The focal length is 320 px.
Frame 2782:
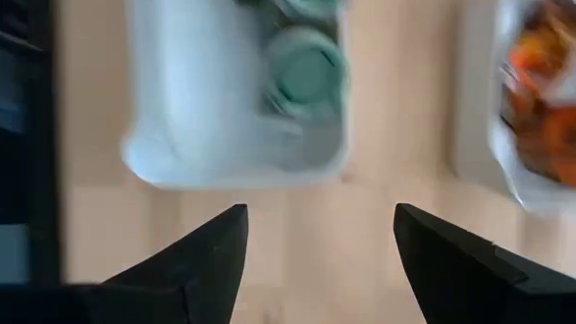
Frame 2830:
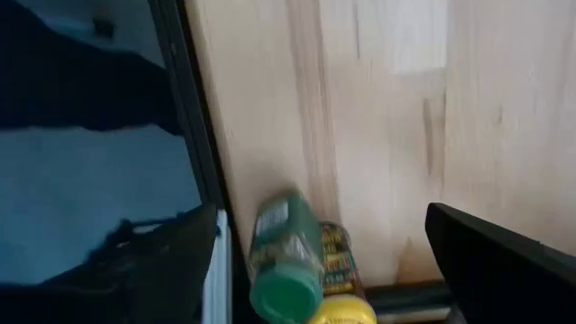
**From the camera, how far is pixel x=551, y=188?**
Measured from the camera, pixel x=551, y=188 is 27.5 cm away.

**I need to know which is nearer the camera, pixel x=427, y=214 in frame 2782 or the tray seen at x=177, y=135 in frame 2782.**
In the depth comparison of pixel x=427, y=214 in frame 2782 and the tray seen at x=177, y=135 in frame 2782, the closer one is pixel x=427, y=214 in frame 2782.

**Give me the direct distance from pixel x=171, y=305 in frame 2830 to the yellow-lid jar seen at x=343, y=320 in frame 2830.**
distance from pixel x=171, y=305 in frame 2830 to the yellow-lid jar seen at x=343, y=320 in frame 2830 is roughly 16.1 cm

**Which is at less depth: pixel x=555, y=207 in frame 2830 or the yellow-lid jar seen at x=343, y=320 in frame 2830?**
Measured from the camera, the closer of pixel x=555, y=207 in frame 2830 and the yellow-lid jar seen at x=343, y=320 in frame 2830 is the yellow-lid jar seen at x=343, y=320 in frame 2830.

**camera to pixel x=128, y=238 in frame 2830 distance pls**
Along the camera's viewing axis, pixel x=128, y=238 in frame 2830 is 31.0 cm out.

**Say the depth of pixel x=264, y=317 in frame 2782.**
From the lens, pixel x=264, y=317 in frame 2782 is about 29.6 cm away.

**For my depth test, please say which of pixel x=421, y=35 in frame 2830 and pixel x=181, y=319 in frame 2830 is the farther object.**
Of the two, pixel x=421, y=35 in frame 2830 and pixel x=181, y=319 in frame 2830, the farther is pixel x=421, y=35 in frame 2830.

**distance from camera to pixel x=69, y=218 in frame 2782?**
In camera coordinates, pixel x=69, y=218 in frame 2782 has a depth of 27.3 cm.

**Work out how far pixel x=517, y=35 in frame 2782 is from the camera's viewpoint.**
The depth of pixel x=517, y=35 in frame 2782 is 27.8 cm.

